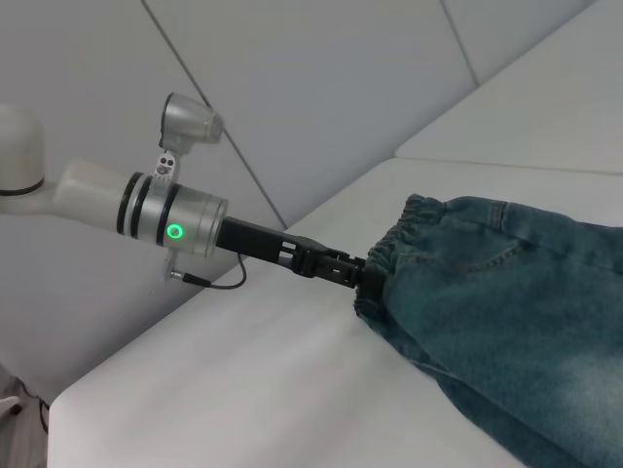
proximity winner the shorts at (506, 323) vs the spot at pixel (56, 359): shorts at (506, 323)
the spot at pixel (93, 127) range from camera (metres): 0.744
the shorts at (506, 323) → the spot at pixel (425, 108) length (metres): 0.568
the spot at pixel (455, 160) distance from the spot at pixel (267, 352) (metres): 0.359
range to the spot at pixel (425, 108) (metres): 0.935
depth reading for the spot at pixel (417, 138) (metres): 0.922
